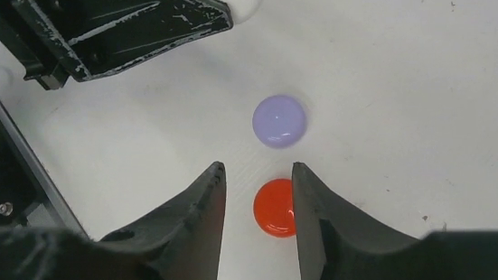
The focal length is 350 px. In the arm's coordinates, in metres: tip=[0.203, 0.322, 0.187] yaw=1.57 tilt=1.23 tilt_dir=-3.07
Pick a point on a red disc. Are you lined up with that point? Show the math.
Red disc: at (274, 200)
Where the gripper would land, going straight down: (299, 212)
Error right in the picture ~ -0.019 m
Error up in the picture ~ 0.008 m
Picture right, in the arm's axes = (cos(yaw), sin(yaw)) = (cos(1.57), sin(1.57)) = (0.001, 1.000)
Picture up, in the arm's axes = (-sin(yaw), cos(yaw)) = (-1.000, 0.001)
Move = error right * picture right + error up * picture up = -0.019 * (0.001, 1.000) + 0.008 * (-1.000, 0.001) = (-0.008, -0.019) m
Target = tip + move = (0.203, 0.322) + (-0.008, -0.019) = (0.195, 0.303) m
Length of the move = sqrt((-0.008)**2 + (-0.019)**2) = 0.021 m
Lined up (within 0.02 m)? 0.021 >= 0.02, so no
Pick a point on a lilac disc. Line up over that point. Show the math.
Lilac disc: at (280, 121)
Where the gripper would land, going straight down: (299, 212)
Error right in the picture ~ -0.012 m
Error up in the picture ~ 0.078 m
Picture right, in the arm's axes = (cos(yaw), sin(yaw)) = (cos(1.57), sin(1.57)) = (0.001, 1.000)
Picture up, in the arm's axes = (-sin(yaw), cos(yaw)) = (-1.000, 0.001)
Move = error right * picture right + error up * picture up = -0.012 * (0.001, 1.000) + 0.078 * (-1.000, 0.001) = (-0.078, -0.012) m
Target = tip + move = (0.203, 0.322) + (-0.078, -0.012) = (0.125, 0.310) m
Length of the move = sqrt((-0.078)**2 + (-0.012)**2) = 0.079 m
Lined up before moving (within 0.02 m)? 0.079 >= 0.02, so no
